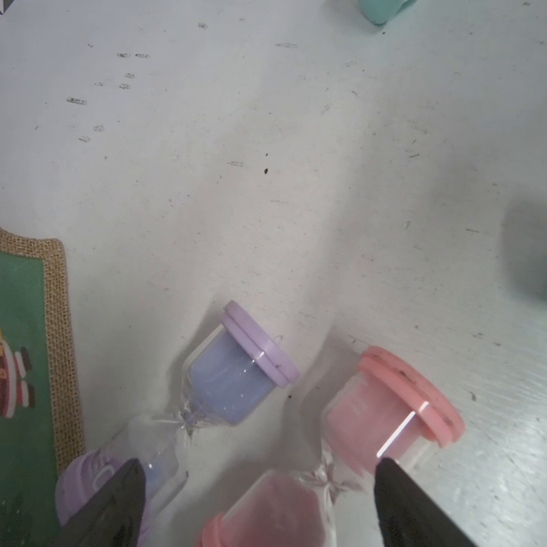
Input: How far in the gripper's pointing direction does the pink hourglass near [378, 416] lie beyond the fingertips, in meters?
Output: 0.020 m
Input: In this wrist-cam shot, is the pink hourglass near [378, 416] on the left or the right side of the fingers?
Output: right
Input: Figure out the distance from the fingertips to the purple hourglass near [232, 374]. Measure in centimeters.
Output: 3.6 cm
